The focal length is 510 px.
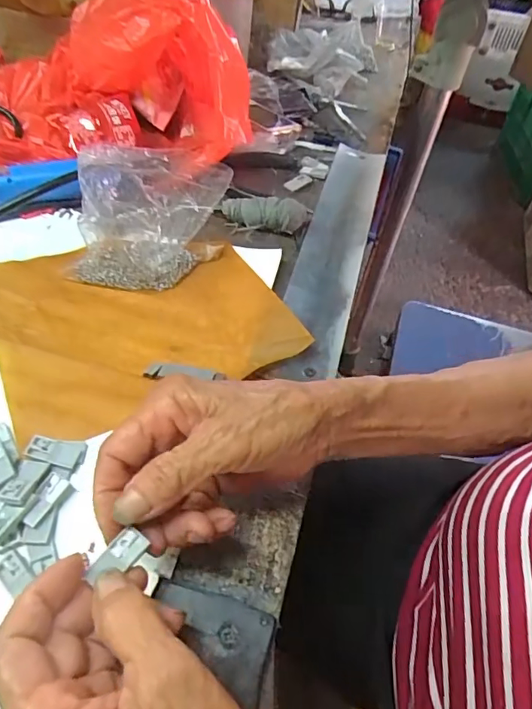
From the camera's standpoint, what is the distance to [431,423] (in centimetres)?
29.3

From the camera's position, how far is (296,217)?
1.456 ft

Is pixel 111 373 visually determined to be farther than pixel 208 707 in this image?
Yes

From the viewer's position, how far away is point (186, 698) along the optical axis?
162 millimetres

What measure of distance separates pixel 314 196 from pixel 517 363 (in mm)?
277

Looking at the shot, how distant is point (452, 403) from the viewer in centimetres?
29.6

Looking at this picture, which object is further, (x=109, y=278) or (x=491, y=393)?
(x=109, y=278)

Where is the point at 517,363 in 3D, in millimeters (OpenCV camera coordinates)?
(157, 6, 322)

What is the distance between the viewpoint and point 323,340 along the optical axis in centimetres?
36.3

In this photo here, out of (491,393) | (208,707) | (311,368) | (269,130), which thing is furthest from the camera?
(269,130)

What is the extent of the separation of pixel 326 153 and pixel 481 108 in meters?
2.116

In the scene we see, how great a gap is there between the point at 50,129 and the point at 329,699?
57.1cm

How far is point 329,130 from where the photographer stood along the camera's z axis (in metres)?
0.601

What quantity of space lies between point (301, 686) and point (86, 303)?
0.332 metres

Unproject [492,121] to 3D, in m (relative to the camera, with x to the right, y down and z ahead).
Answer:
(1.043, -1.074, 2.352)

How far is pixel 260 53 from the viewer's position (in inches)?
28.68

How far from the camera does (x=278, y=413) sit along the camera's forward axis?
0.758ft

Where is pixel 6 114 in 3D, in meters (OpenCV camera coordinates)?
(-0.271, -0.251, 0.522)

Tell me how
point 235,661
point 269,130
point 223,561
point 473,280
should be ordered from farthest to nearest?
point 473,280 → point 269,130 → point 223,561 → point 235,661

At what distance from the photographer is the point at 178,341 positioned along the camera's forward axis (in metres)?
0.359

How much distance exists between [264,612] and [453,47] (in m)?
0.707

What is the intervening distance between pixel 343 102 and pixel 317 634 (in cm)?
59.8

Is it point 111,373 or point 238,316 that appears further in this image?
point 238,316
